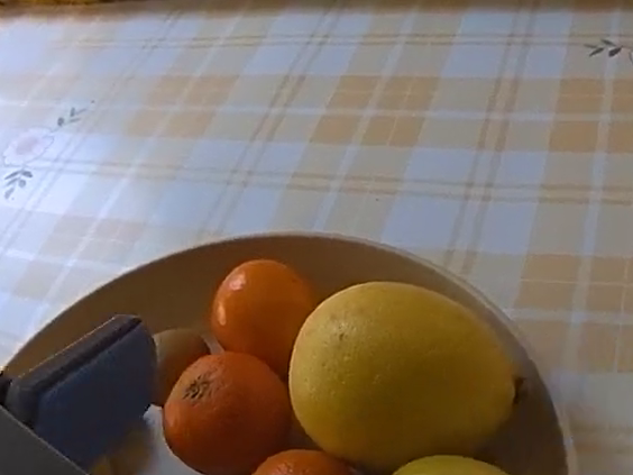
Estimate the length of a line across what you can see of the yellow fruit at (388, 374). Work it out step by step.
Actual size ≈ 5.9 cm
Edge pixels: (290, 398), (503, 348)
Size in the image = √((503 − 290)² + (398 − 348)²) = 219 px
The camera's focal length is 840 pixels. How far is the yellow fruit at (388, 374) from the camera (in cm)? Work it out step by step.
Depth = focal length × actual size / size in the image = 840 × 5.9 / 219 = 22.6 cm
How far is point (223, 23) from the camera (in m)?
0.471
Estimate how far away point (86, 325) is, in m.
0.280
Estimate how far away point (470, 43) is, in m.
0.412
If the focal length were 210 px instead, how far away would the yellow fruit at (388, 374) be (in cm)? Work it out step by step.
Depth = focal length × actual size / size in the image = 210 × 5.9 / 219 = 5.7 cm
